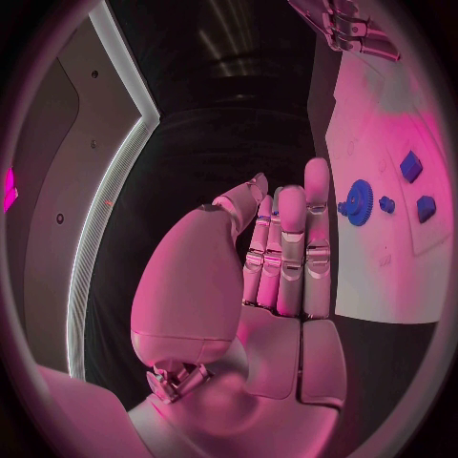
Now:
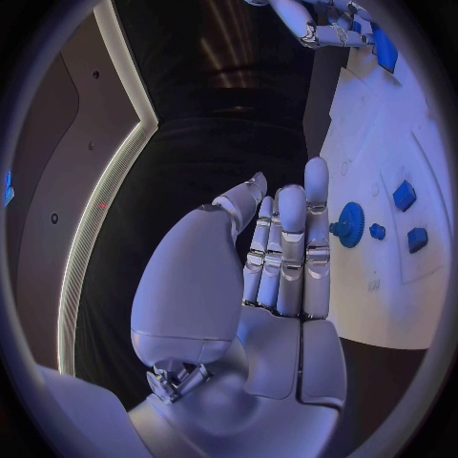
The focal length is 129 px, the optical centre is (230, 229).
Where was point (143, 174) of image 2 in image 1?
[147, 168]
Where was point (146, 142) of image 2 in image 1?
[148, 137]
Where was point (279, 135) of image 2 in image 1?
[282, 122]
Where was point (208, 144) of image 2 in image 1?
[211, 134]
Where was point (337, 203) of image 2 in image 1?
[344, 182]
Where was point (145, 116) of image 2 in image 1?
[146, 111]
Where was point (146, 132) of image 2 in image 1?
[148, 126]
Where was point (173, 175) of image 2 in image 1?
[177, 166]
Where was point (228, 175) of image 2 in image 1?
[233, 163]
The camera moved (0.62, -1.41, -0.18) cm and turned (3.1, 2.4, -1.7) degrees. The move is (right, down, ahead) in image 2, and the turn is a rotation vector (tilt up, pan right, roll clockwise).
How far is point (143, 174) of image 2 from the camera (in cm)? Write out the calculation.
Same point in image 1: (147, 168)
Lens distortion: too large to triangulate
Depth ≈ 104.7 cm
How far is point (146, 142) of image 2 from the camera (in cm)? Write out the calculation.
Same point in image 1: (148, 137)
Lens distortion: too large to triangulate
Depth ≈ 132.3 cm
